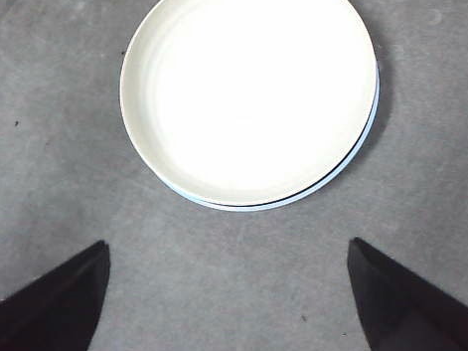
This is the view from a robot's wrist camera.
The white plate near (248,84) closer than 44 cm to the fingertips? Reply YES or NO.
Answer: YES
